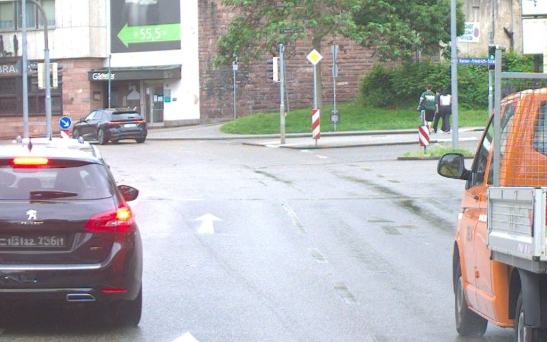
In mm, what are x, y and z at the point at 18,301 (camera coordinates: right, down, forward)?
(-1858, 948, 14413)

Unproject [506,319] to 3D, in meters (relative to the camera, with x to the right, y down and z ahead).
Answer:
(1.64, 1.04, 13.91)

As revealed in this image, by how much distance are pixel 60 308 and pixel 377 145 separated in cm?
5219

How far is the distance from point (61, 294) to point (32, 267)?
302mm

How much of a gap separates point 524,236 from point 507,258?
0.79m

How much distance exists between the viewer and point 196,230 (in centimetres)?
3051

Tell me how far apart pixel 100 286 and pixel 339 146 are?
52.6 meters

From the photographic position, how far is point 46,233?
14.5 metres

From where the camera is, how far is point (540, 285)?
1289 cm

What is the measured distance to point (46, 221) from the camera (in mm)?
14507

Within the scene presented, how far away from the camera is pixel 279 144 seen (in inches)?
2792

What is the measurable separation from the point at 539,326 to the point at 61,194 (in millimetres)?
3855

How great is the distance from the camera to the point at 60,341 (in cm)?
1488

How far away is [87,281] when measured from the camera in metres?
14.5

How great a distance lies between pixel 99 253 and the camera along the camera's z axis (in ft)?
47.8

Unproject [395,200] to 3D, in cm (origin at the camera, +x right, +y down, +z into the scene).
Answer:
(246, 59, 3959)

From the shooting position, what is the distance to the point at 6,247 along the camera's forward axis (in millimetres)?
14322
